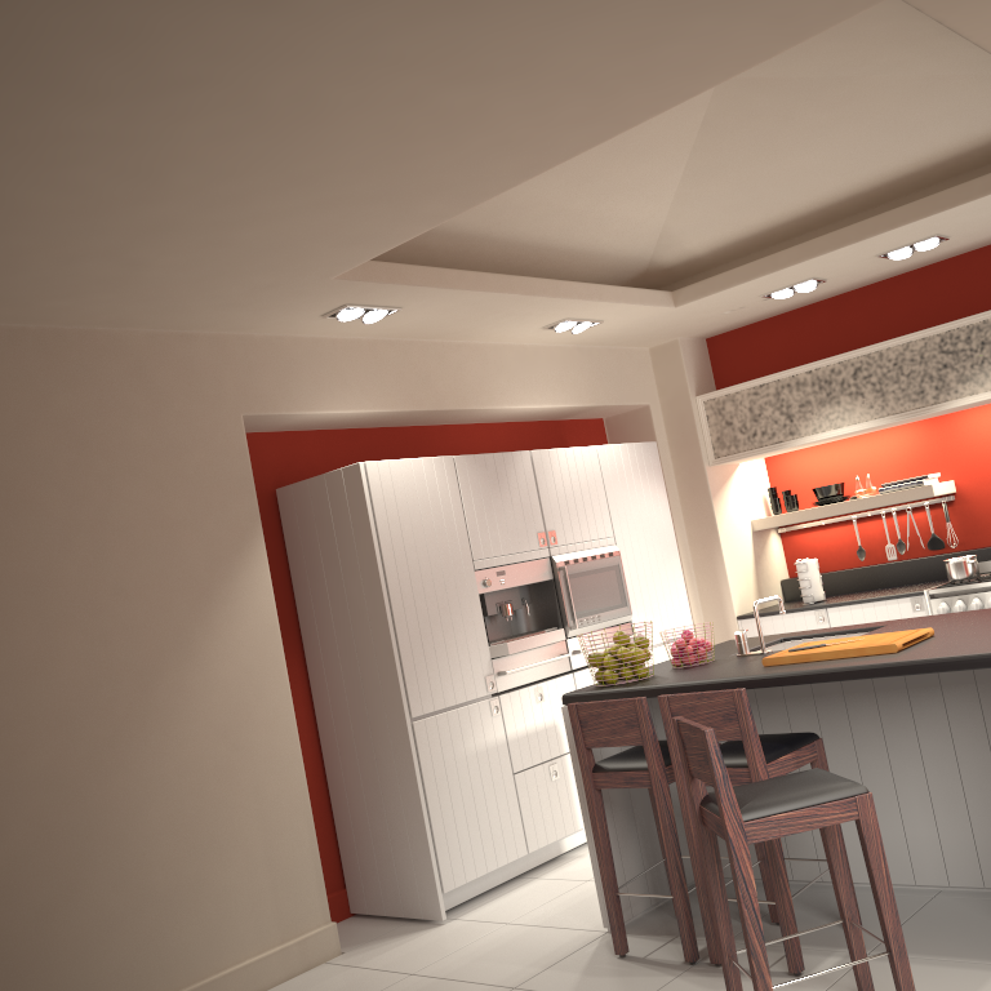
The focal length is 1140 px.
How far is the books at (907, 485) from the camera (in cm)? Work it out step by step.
Edges: (878, 489), (937, 478)
True size ≈ 39.8 cm
Size in the image = √((937 - 878)² + (489 - 478)²) = 60 px
Distance from the camera = focal length · true size / size in the image = 1140 · 39.8 / 60 = 756.2 cm
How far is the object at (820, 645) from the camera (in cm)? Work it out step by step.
Edges: (788, 649), (861, 637)
True size ≈ 29.6 cm
Size in the image = √((861 - 788)² + (649 - 637)²) = 74 px
Distance from the camera = focal length · true size / size in the image = 1140 · 29.6 / 74 = 456.0 cm
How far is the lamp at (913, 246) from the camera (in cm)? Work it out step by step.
Edges: (885, 259), (948, 237)
True size ≈ 38.1 cm
Size in the image = √((948 - 885)² + (259 - 237)²) = 67 px
Distance from the camera = focal length · true size / size in the image = 1140 · 38.1 / 67 = 648.3 cm
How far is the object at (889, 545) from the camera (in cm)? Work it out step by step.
Edges: (883, 511), (891, 561)
True size ≈ 36.0 cm
Size in the image = √((891 - 883)² + (561 - 511)²) = 51 px
Distance from the camera = focal length · true size / size in the image = 1140 · 36.0 / 51 = 804.7 cm
